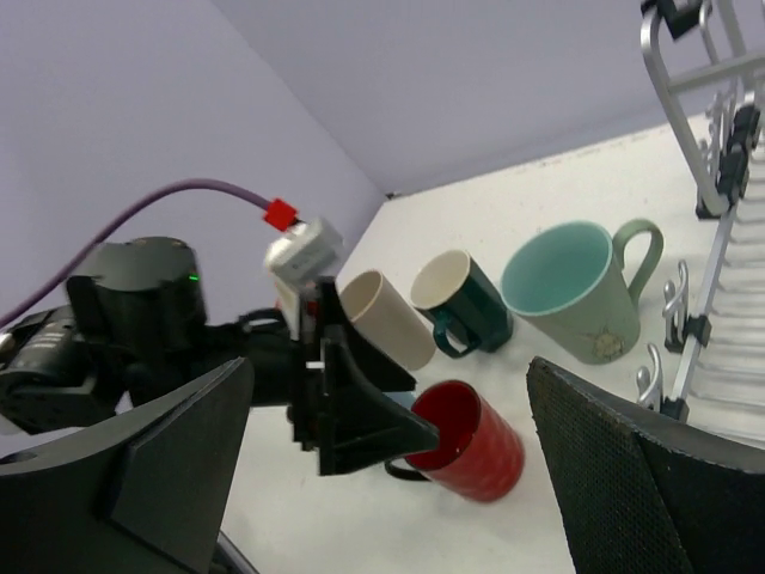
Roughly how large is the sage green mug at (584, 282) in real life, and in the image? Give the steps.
True size ≈ 12.2 cm
Opposite edges: (509, 262), (638, 297)
Size in pixels = √((638 - 509)² + (297 - 262)²) = 134 px
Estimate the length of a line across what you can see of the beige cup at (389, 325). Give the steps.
True size ≈ 14.5 cm
Opposite edges: (351, 281), (424, 364)
Size in pixels = √((424 - 351)² + (364 - 281)²) = 111 px
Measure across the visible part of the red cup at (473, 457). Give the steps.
True size ≈ 11.6 cm
Opposite edges: (415, 400), (507, 491)
Size in pixels = √((507 - 415)² + (491 - 400)²) = 129 px
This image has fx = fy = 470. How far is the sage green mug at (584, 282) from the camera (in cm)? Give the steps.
Depth = focal length · true size / size in pixels = 470 · 12.2 / 134 = 42.8 cm
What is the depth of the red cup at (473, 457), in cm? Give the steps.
Depth = focal length · true size / size in pixels = 470 · 11.6 / 129 = 42.3 cm
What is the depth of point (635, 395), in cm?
40.6
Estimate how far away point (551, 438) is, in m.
0.125
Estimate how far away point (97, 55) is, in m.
0.751
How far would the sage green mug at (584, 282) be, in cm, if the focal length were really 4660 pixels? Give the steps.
Depth = focal length · true size / size in pixels = 4660 · 12.2 / 134 = 424.3 cm
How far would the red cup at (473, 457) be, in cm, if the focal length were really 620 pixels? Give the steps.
Depth = focal length · true size / size in pixels = 620 · 11.6 / 129 = 55.8 cm
